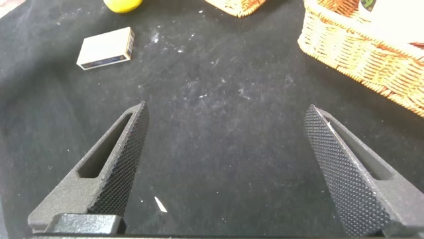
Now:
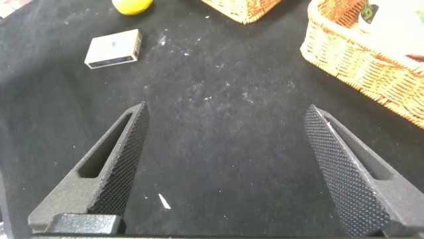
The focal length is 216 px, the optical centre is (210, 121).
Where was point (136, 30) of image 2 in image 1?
[128, 28]
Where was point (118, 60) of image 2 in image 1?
[111, 60]
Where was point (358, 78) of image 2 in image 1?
[359, 70]
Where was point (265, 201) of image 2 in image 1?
[265, 202]
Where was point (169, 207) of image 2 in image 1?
[165, 210]
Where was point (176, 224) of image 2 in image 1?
[173, 227]
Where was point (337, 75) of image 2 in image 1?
[337, 67]
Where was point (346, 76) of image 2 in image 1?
[346, 68]
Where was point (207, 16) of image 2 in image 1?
[201, 11]
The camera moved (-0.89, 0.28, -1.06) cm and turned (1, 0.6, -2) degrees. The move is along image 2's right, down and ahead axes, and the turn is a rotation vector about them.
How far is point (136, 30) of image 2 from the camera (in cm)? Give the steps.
Same point in image 1: (128, 28)
Lens distortion: small
Without the rotation = (128, 28) rotated by (-1, -0.6, 2) degrees = (129, 29)
Shift in x = 129 - 136 = -7 px, too small to triangulate
Depth ≈ 39.4 cm
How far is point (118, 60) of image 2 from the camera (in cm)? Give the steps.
Same point in image 1: (111, 60)
Lens distortion: small
Without the rotation = (111, 60) rotated by (-1, -0.6, 2) degrees = (111, 60)
Shift in x = 111 - 118 = -7 px, too small to triangulate
Depth ≈ 38.0 cm
